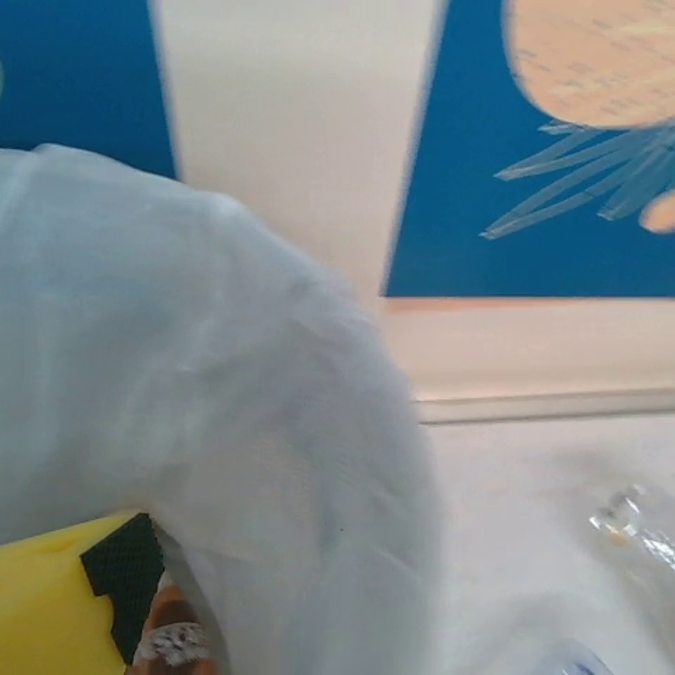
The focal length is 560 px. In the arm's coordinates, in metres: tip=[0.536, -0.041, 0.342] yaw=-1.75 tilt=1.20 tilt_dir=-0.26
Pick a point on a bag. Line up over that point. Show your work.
Bag: pixel (177, 394)
Spot straight below the gripper: below the picture
Offset right in the picture ≈ -0.087 m
Offset up in the picture ≈ 0.112 m
Picture right, in the arm's axes = (cos(yaw), sin(yaw)) = (cos(-1.75), sin(-1.75)) = (-0.178, -0.984)
Picture up, in the arm's axes = (-sin(yaw), cos(yaw)) = (0.984, -0.178)
Move = offset right × picture right + offset up × picture up = -0.087 × (-0.178, -0.984) + 0.112 × (0.984, -0.178) = (0.126, 0.066) m
New position = tip + move = (0.536, -0.041) + (0.126, 0.066) = (0.662, 0.025) m
Distance to move = √(0.126² + 0.066²) = 0.142 m
Lined up before the move (within 0.02 m)? 0.142 ≥ 0.02, so no
